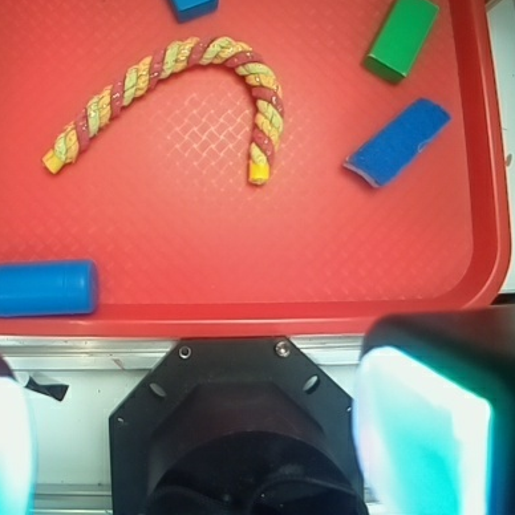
what is distance of the sponge to the camera
In millimeters, please. The depth is 281mm.
Verify: width of the sponge > 60mm? Nope
